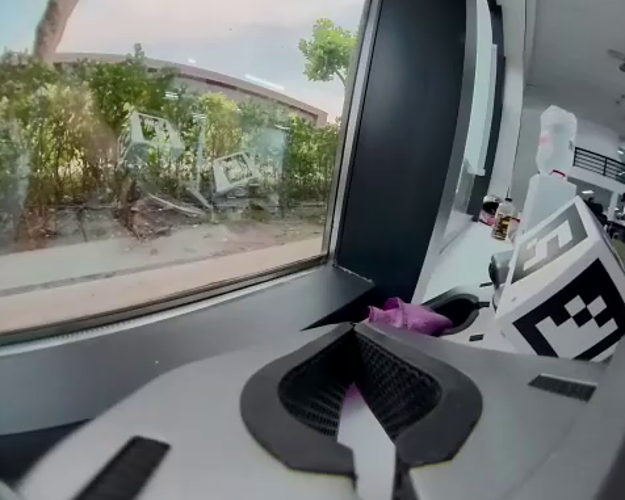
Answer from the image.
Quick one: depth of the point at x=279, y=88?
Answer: ~16.1 cm.
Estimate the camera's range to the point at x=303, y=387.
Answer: ~7.1 cm.
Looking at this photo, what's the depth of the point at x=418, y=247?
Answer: ~18.7 cm.
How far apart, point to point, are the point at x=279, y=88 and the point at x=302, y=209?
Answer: ~13.5 cm.
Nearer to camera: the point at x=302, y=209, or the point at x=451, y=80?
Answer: The point at x=451, y=80.
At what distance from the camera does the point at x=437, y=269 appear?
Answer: ~41.1 cm.
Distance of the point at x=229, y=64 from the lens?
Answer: ~12.6 cm.
